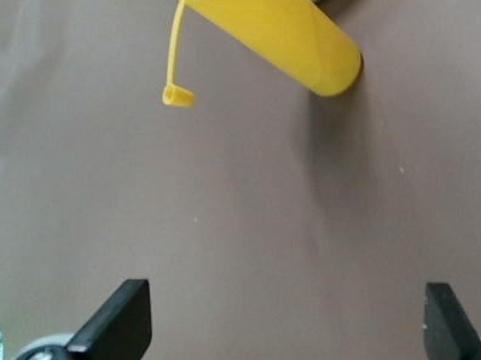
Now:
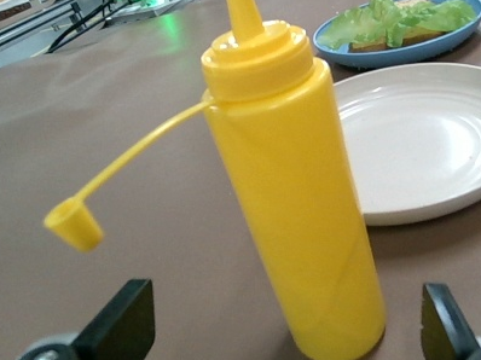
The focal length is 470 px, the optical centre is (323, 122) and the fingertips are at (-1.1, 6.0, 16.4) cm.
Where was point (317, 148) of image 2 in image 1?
out of view
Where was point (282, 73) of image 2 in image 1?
out of view
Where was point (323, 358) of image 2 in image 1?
[336, 90]
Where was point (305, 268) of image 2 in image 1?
[295, 49]
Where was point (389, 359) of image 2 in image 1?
[372, 68]
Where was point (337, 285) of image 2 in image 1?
[319, 47]
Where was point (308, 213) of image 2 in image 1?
[278, 18]
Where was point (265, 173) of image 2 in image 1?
[241, 12]
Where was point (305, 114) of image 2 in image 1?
out of view
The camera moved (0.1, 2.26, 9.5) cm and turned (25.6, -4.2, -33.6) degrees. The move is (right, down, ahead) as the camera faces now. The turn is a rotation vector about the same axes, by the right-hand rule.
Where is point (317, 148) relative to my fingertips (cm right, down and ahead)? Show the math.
In image 1: out of view, so can't triangulate
Depth ≈ 15.9 cm
Right of the camera = (x − centre x) × depth ÷ focal length = (317 − 323) × 15.9 ÷ 470 = -0.2 cm
Down from the camera = (y − centre y) × depth ÷ focal length = (148 − 122) × 15.9 ÷ 470 = 0.9 cm
Offset = (right, down, depth) − fingertips = (-0.2, 0.9, 15.9) − (-1.1, 6.0, 16.4) = (0.9, -5.1, -0.5) cm
Would the fingertips close on that exact spot? no
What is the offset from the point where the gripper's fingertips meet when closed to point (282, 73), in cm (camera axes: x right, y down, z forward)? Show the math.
In image 1: out of view, so can't triangulate
Depth ≈ 14.7 cm
Right of the camera = (x − centre x) × depth ÷ focal length = (282 − 323) × 14.7 ÷ 470 = -1.3 cm
Down from the camera = (y − centre y) × depth ÷ focal length = (73 − 122) × 14.7 ÷ 470 = -1.5 cm
Offset = (right, down, depth) − fingertips = (-1.3, -1.5, 14.7) − (-1.1, 6.0, 16.4) = (-0.2, -7.5, -1.7) cm
Would the fingertips close on that exact spot? no
